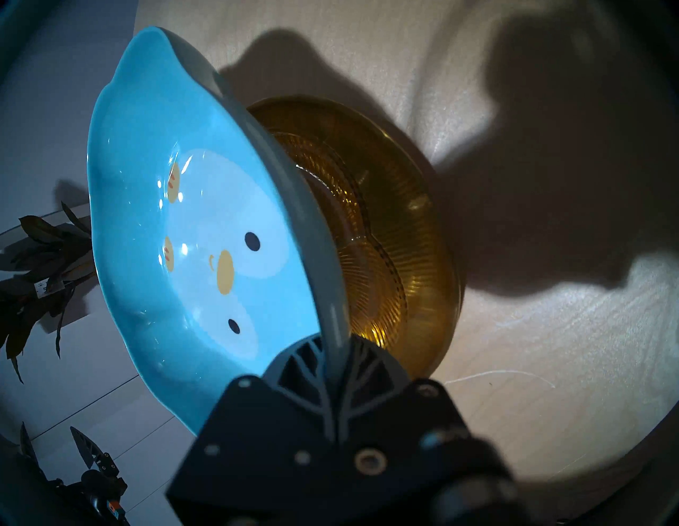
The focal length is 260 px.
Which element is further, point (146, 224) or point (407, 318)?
point (146, 224)

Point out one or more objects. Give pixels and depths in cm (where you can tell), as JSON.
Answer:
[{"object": "ribbed flower-shaped plate", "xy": [374, 264]}, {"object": "tilted blue dish", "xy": [191, 234]}, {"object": "metal plate", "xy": [440, 257], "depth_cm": 12.5}]

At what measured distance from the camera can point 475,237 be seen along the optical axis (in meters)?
0.125

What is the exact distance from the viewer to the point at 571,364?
11.5cm

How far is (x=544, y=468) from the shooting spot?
142mm

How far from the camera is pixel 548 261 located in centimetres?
10.9

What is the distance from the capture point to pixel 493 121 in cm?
10.1

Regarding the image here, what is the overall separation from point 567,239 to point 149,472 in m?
2.652

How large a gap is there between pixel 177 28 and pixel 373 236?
0.875 feet

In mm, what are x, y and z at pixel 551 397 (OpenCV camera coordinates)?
(127, 80, 128)

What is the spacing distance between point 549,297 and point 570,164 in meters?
0.063

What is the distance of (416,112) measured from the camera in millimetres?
118

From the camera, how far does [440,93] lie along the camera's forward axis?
0.109m

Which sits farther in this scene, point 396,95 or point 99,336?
point 99,336

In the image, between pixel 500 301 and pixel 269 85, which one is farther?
pixel 269 85

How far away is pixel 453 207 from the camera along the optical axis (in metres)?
0.126

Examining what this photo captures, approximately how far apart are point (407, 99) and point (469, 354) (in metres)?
0.147

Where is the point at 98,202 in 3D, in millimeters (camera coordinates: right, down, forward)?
(-195, -49, 181)
